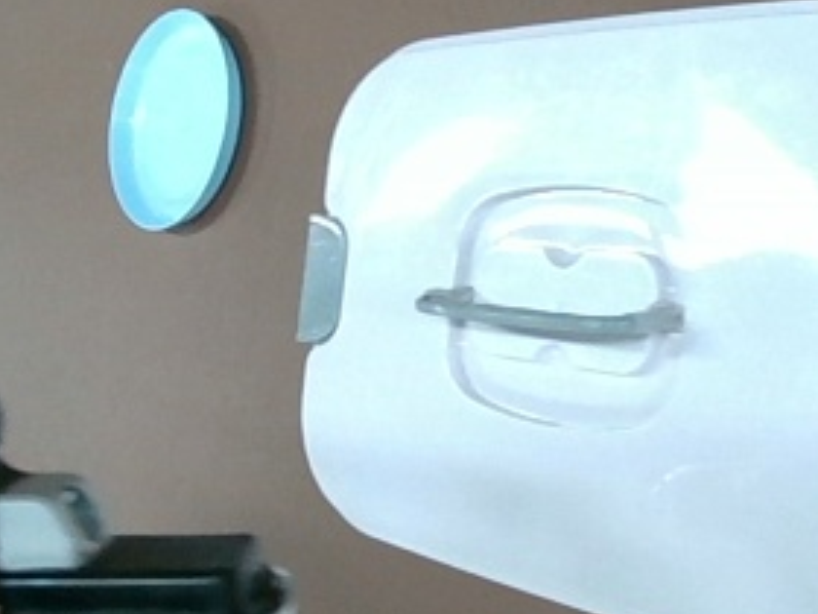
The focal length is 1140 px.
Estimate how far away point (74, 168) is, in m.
1.072
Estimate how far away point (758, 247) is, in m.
0.405
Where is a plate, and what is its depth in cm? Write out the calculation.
Pixel: (176, 106)
Edges: (160, 228), (192, 8)
Apparent size = √((192 - 160)² + (228 - 8)²) = 222 px
Actual size ≈ 18.2 cm
Depth = focal length · actual size / apparent size = 1140 · 18.2 / 222 = 93.5 cm
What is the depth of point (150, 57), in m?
0.970
